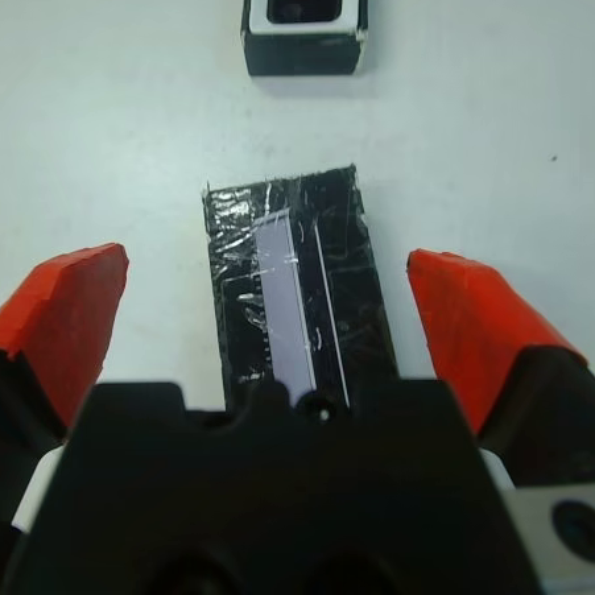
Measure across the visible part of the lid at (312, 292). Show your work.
Physical span ≈ 5.6 cm
Edges: (215, 308), (379, 281)
Span in the image = √((379 − 215)² + (308 − 281)²) = 166 px
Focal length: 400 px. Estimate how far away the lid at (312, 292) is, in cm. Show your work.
Depth = focal length × physical span / span in the image = 400 × 5.6 / 166 = 13.5 cm
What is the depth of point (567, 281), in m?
0.146
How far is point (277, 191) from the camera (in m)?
0.141
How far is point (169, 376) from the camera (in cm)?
15.5
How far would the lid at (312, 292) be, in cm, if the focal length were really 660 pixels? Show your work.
Depth = focal length × physical span / span in the image = 660 × 5.6 / 166 = 22.3 cm
